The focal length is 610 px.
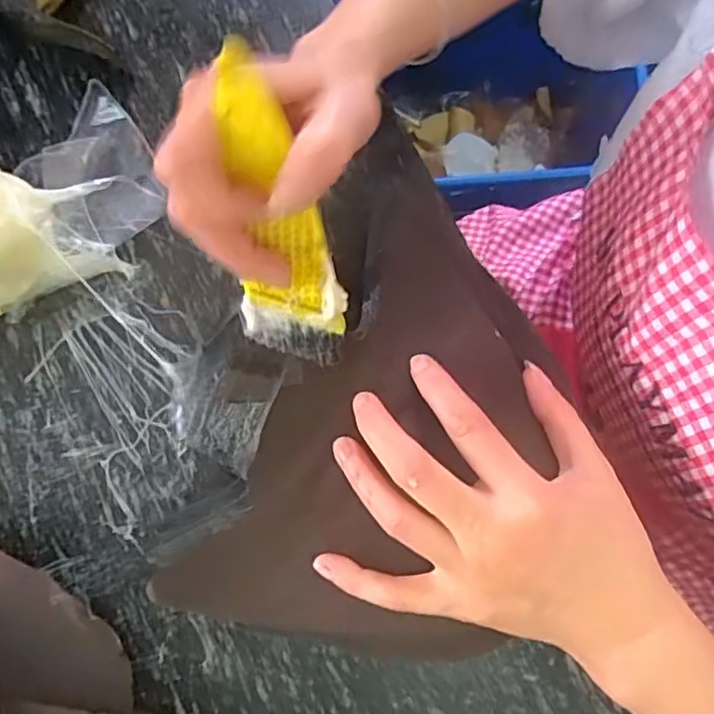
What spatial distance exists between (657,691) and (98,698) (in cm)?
25.4

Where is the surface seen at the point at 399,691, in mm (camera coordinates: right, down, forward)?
(22, 170, 312)

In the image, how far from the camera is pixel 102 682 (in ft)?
0.98

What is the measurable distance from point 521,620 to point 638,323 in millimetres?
142

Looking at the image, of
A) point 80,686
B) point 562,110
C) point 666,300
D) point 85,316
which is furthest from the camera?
point 562,110

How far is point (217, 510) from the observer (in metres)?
0.29

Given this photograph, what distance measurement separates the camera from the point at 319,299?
0.899 feet

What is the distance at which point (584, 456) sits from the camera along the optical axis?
10.55 inches

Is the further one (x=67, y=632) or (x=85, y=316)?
(x=85, y=316)

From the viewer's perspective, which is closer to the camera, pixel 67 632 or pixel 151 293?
pixel 67 632

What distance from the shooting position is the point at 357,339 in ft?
0.96

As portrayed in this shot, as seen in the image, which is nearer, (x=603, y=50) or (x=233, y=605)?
(x=233, y=605)

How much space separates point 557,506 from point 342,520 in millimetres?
96

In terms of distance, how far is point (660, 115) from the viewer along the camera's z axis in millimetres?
288

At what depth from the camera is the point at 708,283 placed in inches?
9.56

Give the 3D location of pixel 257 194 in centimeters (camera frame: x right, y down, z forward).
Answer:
(-3.7, -6.1, 23.0)

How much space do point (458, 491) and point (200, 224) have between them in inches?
5.76

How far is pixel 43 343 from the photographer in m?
0.35

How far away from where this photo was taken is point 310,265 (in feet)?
0.86

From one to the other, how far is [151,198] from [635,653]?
13.15 inches

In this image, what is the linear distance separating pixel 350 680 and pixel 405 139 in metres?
0.30

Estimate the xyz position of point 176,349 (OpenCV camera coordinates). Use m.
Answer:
(-0.103, -0.004, 0.350)

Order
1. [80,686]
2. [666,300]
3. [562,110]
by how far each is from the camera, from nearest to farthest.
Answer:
[666,300], [80,686], [562,110]
